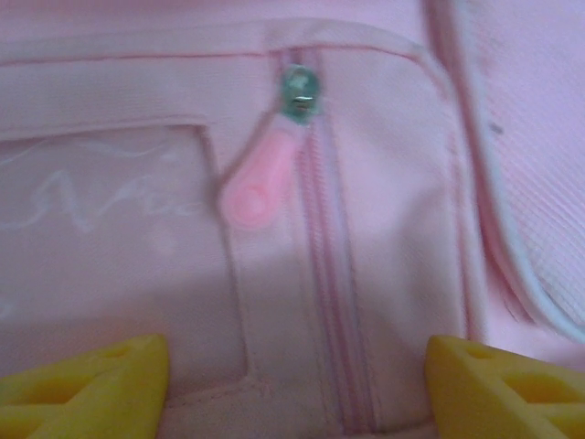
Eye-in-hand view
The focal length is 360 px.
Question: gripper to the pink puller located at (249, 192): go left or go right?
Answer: left

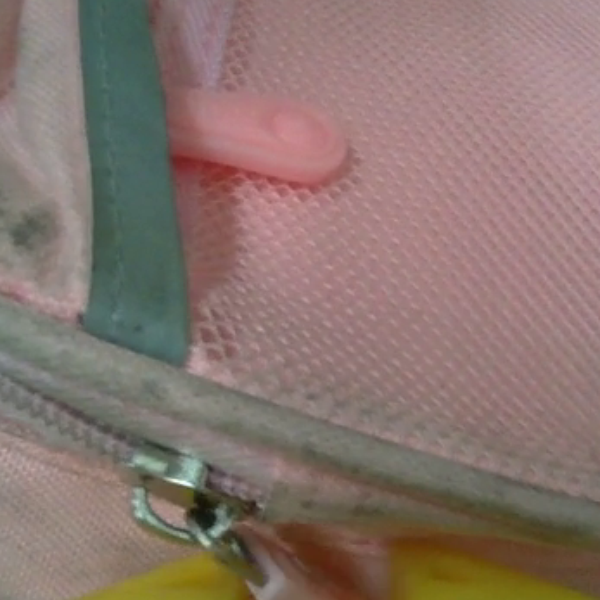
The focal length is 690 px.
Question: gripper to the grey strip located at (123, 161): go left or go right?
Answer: left

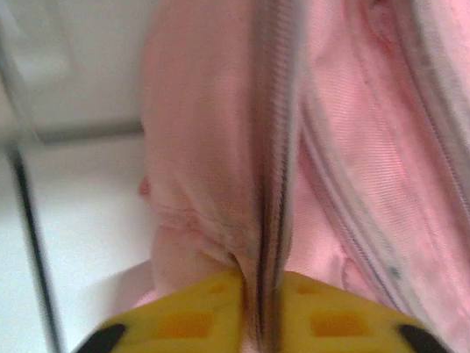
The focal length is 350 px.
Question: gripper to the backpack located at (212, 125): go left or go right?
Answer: left

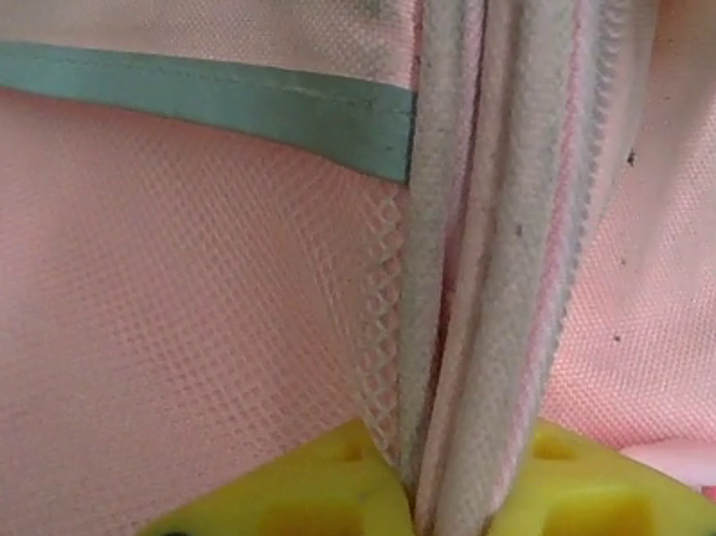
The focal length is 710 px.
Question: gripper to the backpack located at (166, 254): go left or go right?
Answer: left

